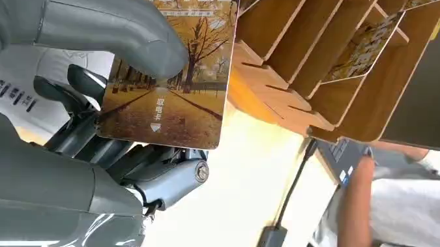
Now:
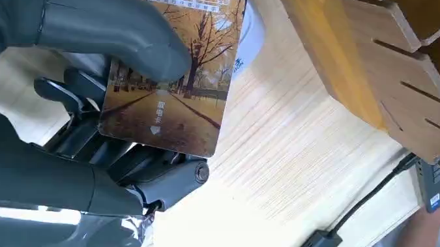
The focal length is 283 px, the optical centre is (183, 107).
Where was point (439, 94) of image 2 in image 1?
[284, 87]
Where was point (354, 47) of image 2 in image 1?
[235, 71]
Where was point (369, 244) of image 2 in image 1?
[310, 228]
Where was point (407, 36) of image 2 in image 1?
[255, 57]
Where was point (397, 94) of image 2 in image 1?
[269, 94]
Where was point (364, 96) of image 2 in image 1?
[255, 103]
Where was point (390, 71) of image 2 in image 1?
[259, 80]
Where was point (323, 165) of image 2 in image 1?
[250, 167]
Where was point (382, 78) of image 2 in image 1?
[258, 87]
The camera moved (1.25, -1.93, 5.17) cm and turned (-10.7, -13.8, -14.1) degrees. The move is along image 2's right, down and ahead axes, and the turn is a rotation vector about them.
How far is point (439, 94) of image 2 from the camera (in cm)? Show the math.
Match in image 1: (284, 87)
Lens distortion: small
Corrected for the turn = (284, 87) rotated by (10.7, 13.8, 14.1) degrees = (383, 66)
Disparity in x = 383 − 439 = -56 px
Pixels from centre = 383 − 183 = 200 px
Depth = (focal length × move right − pixels from centre × move ahead) / disparity = (283 × 1.25 − 200 × 5.17) / (-56) = (353.75 − 1034) / (-56) = -680.25 / (-56) = 12.1 cm
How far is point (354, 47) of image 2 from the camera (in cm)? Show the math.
Match in image 1: (235, 71)
Lens distortion: small
Corrected for the turn = (235, 71) rotated by (10.7, 13.8, 14.1) degrees = (329, 35)
Disparity in x = 329 − 354 = -25 px
Pixels from centre = 329 − 183 = 146 px
Depth = (focal length × move right − pixels from centre × move ahead) / disparity = (283 × 1.25 − 146 × 5.17) / (-25) = (353.75 − 754.82) / (-25) = -401.07 / (-25) = 16.0 cm
